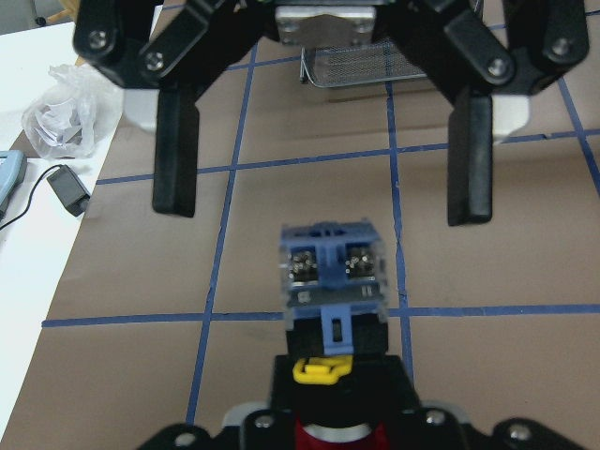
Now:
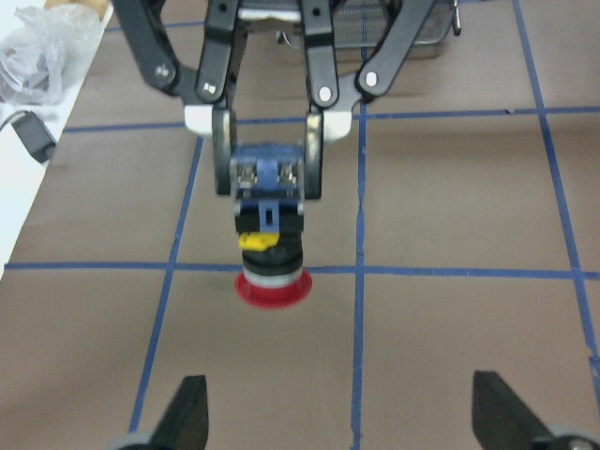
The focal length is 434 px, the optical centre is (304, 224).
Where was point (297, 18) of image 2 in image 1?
moved
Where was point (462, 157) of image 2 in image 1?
[502, 187]
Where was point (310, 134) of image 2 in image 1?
moved
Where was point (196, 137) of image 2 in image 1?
[226, 182]
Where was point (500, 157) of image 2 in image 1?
[543, 185]
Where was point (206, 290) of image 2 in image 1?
[244, 339]
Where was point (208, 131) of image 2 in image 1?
moved
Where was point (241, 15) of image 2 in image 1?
moved
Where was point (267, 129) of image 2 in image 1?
[297, 170]
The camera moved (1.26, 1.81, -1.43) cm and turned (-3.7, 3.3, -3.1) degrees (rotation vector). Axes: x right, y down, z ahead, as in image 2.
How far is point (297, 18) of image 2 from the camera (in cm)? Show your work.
Match in image 1: it moved, so can't triangulate
Depth by eye: about 21.1 cm
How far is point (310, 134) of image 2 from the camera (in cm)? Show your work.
Match in image 1: it moved, so can't triangulate
Depth by eye: about 23.9 cm
